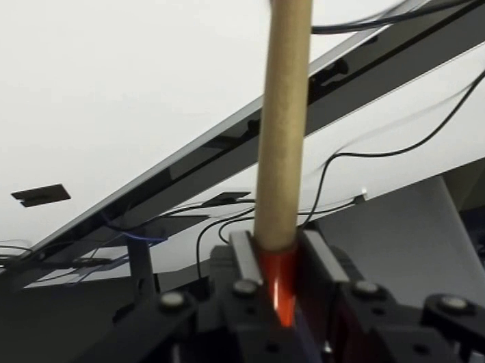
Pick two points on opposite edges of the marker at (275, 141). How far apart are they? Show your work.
Physical size ≈ 1.4 cm
Edges: (259, 140), (303, 143)
Size in the image = √((303 - 259)² + (143 - 140)²) = 44 px
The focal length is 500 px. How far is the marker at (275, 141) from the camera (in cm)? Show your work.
Distance from the camera = focal length × physical size / size in the image = 500 × 1.4 / 44 = 15.9 cm
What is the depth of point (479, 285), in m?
1.462
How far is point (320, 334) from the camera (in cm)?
14.3
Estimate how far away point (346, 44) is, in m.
0.515
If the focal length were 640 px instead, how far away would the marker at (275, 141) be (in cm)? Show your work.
Distance from the camera = focal length × physical size / size in the image = 640 × 1.4 / 44 = 20.4 cm
